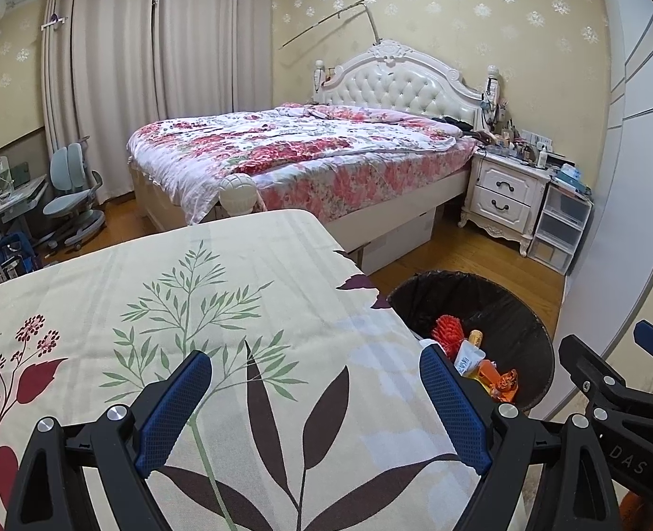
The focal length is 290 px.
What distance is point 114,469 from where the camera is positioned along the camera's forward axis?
42 mm

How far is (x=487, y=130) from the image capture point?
174.1 cm

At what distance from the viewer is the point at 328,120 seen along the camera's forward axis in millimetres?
1736

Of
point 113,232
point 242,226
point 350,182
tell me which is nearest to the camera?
point 242,226

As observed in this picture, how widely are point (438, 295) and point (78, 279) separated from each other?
0.58m

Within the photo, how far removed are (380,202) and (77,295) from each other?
1042mm

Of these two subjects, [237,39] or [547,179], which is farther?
[237,39]

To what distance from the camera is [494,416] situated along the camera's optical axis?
0.07 metres

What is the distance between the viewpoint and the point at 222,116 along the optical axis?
204.4 cm

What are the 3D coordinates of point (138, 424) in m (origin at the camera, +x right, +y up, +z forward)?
(-0.054, -0.046, 0.062)

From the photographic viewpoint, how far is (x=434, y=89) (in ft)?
6.26

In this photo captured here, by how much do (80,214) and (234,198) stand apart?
221.9cm

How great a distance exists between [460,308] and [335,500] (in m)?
0.41

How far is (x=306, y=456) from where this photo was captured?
16.7 cm

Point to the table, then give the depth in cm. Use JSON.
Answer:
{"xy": [239, 258], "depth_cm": 36.3}

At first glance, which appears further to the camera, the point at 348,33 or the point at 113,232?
the point at 348,33

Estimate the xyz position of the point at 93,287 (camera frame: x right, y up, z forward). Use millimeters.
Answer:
(-315, -27, 300)

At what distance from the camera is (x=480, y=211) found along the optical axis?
1.74m
